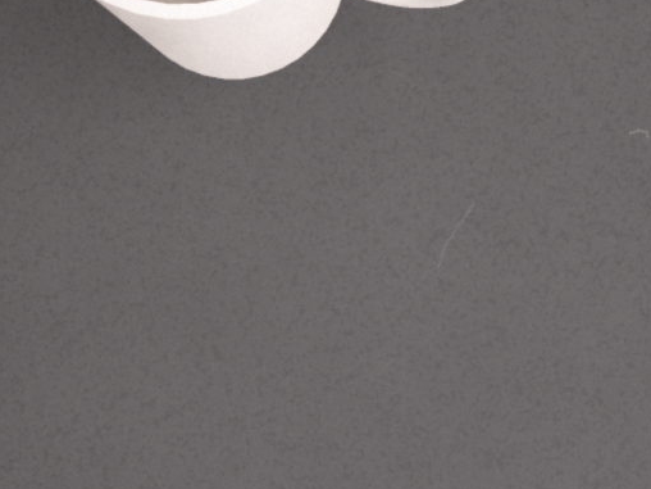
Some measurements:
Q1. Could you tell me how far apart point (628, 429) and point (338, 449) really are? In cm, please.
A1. The distance is about 10.0 cm.

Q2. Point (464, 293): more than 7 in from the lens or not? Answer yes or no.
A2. Yes

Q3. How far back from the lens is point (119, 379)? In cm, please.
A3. Around 30.6 cm.

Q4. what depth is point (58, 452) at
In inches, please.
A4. Its depth is about 12.1 in.

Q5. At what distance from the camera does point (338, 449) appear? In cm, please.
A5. 30.7 cm or so.

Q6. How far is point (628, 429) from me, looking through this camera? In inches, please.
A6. Roughly 12.1 in.

